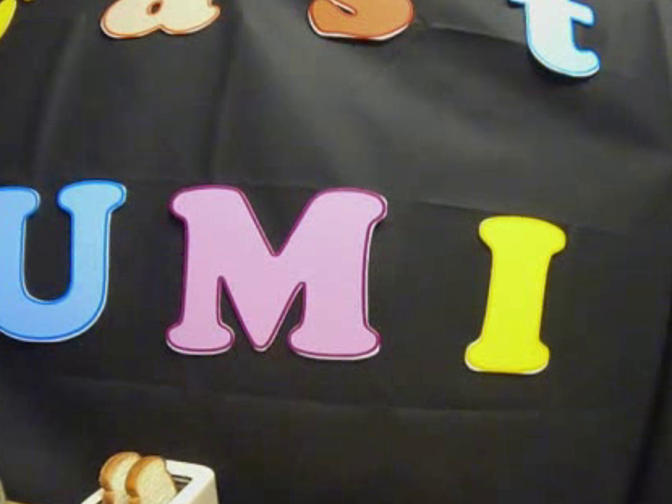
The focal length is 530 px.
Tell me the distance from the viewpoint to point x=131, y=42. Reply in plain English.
Point x=131, y=42 has a depth from the camera of 91.0cm.
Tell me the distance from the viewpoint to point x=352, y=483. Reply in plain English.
Point x=352, y=483 has a depth from the camera of 82.5cm.
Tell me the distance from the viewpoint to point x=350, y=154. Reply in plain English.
Point x=350, y=154 has a depth from the camera of 89.4cm.
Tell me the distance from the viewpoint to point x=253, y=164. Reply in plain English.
Point x=253, y=164 has a depth from the camera of 89.0cm.
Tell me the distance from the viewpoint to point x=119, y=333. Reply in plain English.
Point x=119, y=333 has a depth from the camera of 85.5cm.
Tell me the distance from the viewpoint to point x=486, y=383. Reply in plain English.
Point x=486, y=383 has a depth from the camera of 85.0cm.
